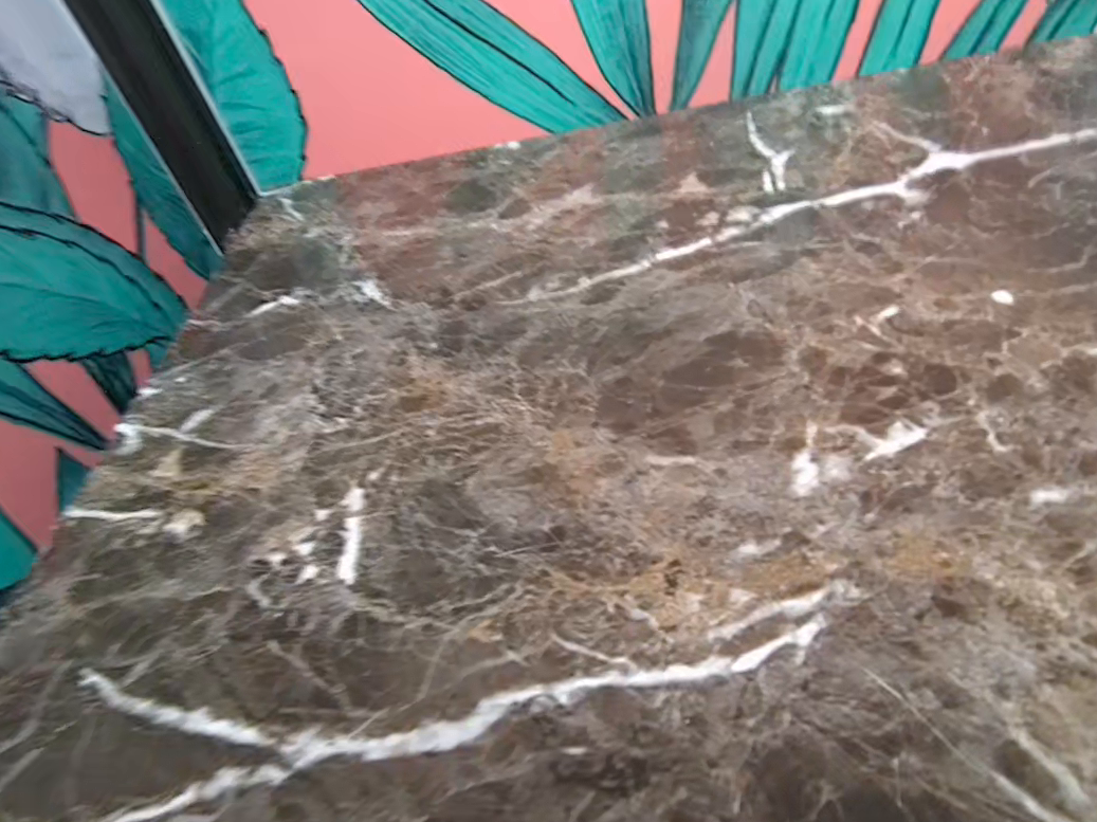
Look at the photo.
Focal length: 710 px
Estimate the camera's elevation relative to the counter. About 17.4 centimetres
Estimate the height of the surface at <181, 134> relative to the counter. About 3.1 centimetres
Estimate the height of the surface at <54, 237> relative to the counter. About 3.7 centimetres
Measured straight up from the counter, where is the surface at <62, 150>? About 5.9 centimetres
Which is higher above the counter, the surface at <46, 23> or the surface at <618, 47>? The surface at <46, 23>
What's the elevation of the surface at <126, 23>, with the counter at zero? About 8.6 centimetres
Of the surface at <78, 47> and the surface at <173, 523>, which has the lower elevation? The surface at <173, 523>
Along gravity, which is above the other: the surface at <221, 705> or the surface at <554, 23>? The surface at <554, 23>
